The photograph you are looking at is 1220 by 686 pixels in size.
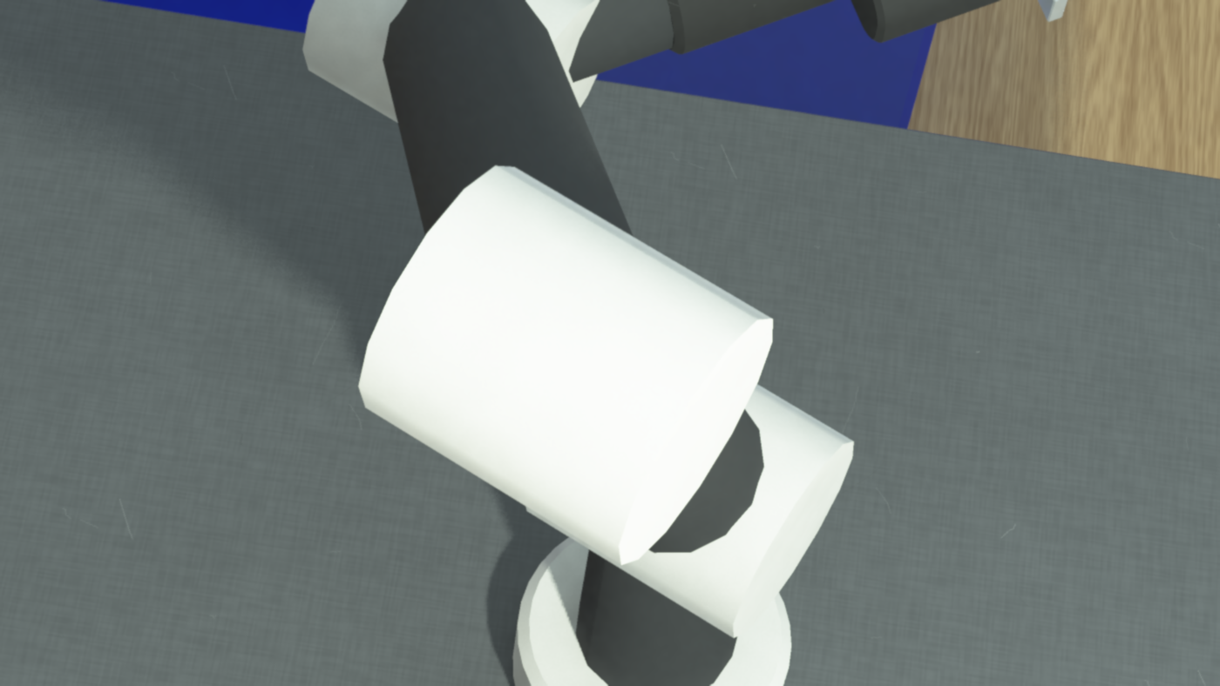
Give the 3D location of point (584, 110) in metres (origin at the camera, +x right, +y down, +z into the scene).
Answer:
(-0.011, -0.096, 1.411)

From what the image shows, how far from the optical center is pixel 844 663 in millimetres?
1287

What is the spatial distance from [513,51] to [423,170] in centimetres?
7.3

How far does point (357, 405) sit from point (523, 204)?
43.3 cm

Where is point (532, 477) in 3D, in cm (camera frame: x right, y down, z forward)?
(-2.0, 3.5, 89.6)

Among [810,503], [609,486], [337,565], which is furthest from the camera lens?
[337,565]

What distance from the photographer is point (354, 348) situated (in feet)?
4.399

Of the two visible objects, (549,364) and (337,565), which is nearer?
(549,364)

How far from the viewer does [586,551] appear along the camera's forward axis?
1263 millimetres

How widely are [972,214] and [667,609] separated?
0.980 ft

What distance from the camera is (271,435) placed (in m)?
1.317

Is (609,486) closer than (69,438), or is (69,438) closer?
(609,486)

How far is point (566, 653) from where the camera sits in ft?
4.069

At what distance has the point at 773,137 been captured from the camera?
1.412 metres

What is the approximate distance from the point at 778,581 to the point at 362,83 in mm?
229

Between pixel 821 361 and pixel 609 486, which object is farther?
pixel 821 361

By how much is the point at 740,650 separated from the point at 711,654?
0.036 m

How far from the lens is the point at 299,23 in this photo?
7.583 feet

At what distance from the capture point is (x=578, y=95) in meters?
1.238

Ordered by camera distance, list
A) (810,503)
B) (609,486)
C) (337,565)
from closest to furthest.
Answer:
(609,486) → (810,503) → (337,565)

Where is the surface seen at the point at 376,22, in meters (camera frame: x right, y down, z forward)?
(-0.081, -0.111, 1.191)

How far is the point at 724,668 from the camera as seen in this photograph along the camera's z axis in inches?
48.93

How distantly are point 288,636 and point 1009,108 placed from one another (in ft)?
3.855
